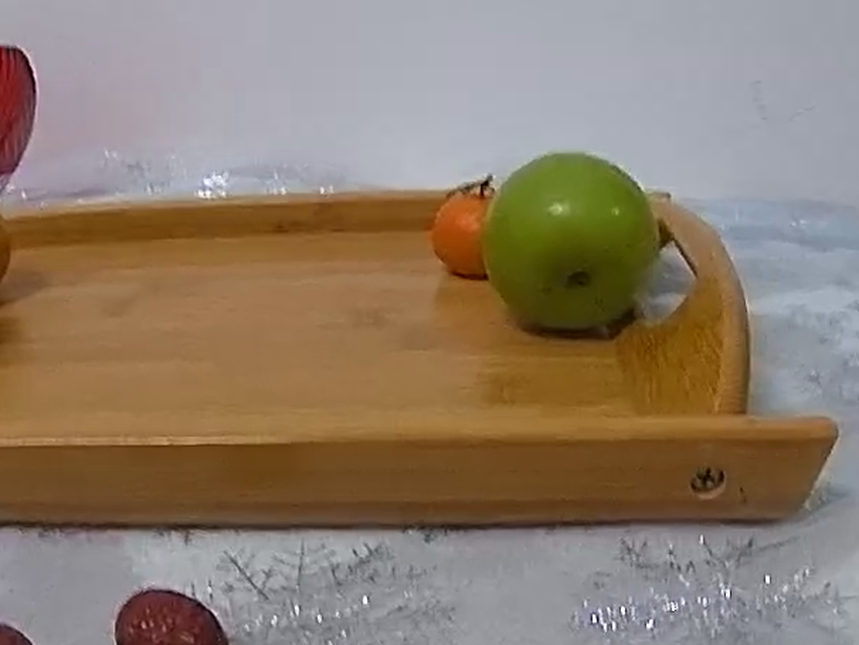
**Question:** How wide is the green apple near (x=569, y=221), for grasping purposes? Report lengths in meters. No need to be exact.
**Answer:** 0.06 m.

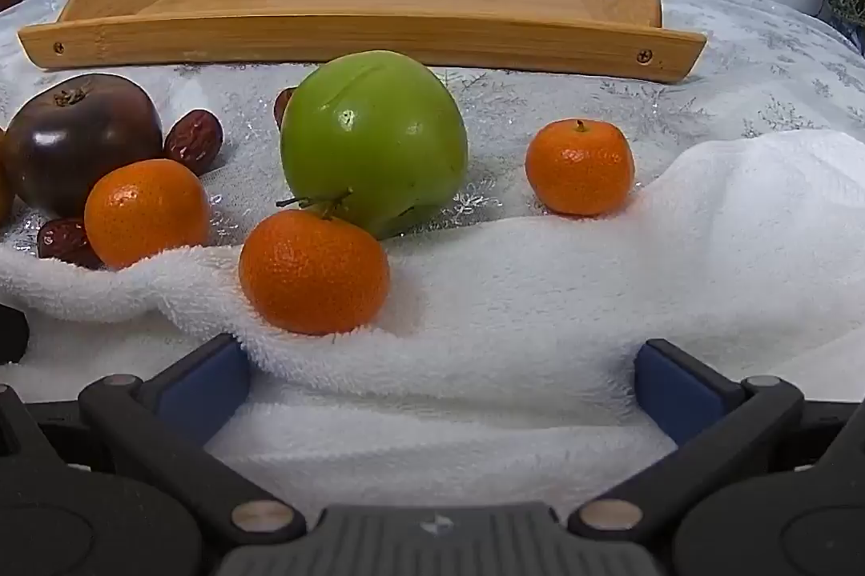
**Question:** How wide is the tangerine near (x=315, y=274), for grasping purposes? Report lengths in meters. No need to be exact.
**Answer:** 0.04 m.

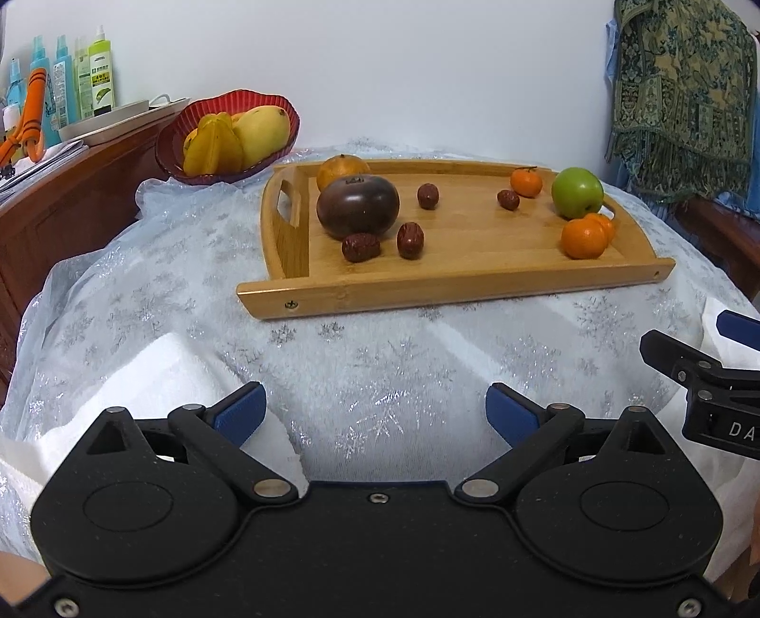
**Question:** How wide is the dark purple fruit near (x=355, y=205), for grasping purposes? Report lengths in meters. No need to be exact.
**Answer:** 0.06 m.

